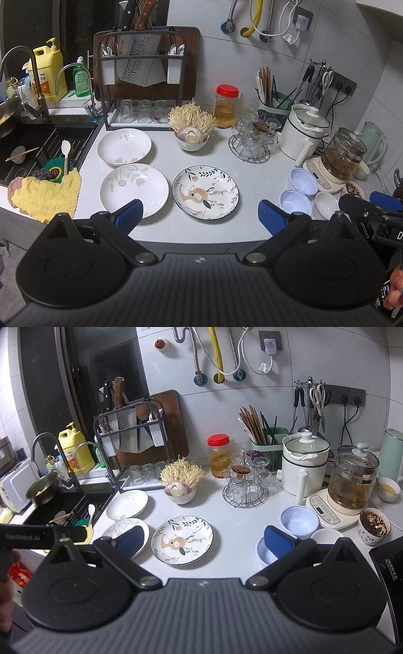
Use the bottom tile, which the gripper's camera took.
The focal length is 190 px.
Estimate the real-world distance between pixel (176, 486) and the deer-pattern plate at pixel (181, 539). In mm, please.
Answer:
182
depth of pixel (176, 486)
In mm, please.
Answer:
620
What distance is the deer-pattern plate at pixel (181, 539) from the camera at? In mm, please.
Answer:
533
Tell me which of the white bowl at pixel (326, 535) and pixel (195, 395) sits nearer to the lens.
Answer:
white bowl at pixel (326, 535)
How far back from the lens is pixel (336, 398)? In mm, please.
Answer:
622
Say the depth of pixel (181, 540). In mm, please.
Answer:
530
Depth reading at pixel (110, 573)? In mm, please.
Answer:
54
